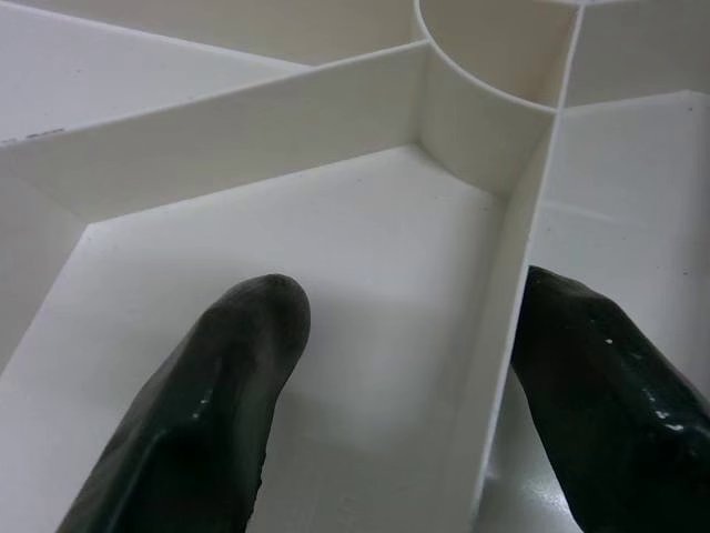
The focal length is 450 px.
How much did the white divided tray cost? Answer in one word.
Unknown
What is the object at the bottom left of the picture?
It is a dark, rounded gripper finger.
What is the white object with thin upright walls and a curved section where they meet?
It looks like a white tray divided into compartments.
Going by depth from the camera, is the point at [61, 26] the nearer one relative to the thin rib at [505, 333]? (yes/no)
No
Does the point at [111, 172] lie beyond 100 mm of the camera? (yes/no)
Yes
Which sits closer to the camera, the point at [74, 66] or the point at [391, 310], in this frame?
The point at [391, 310]
